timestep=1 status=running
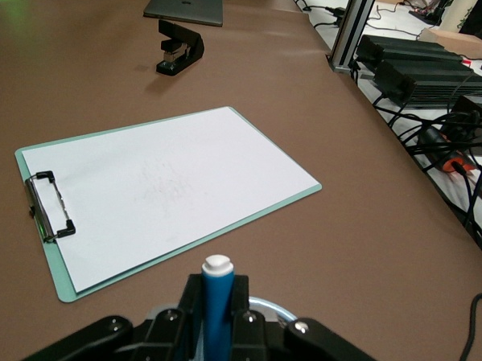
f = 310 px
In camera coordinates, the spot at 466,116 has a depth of 0.484 m.
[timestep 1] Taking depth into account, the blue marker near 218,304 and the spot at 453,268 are 0.311 m apart.
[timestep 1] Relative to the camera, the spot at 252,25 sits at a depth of 0.908 m.
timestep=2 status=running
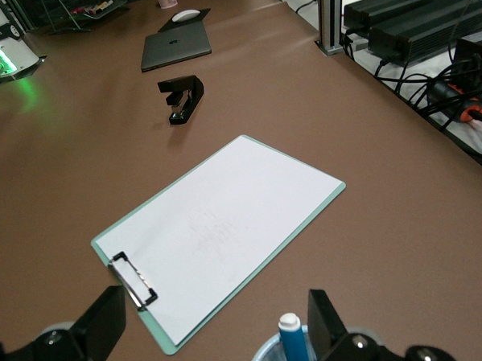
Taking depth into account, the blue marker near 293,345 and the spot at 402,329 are 0.151 m apart.
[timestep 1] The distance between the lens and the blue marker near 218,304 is 0.147 m.
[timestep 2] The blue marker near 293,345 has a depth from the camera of 0.203 m.
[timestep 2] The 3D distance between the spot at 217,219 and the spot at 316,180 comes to 0.154 m.
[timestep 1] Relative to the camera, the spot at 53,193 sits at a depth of 0.320 m.
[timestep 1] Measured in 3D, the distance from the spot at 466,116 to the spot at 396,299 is 0.350 m.
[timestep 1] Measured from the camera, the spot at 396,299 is 0.297 m away.
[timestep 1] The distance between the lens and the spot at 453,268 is 0.337 m.
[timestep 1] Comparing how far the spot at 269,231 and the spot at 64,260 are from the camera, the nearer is the spot at 64,260.
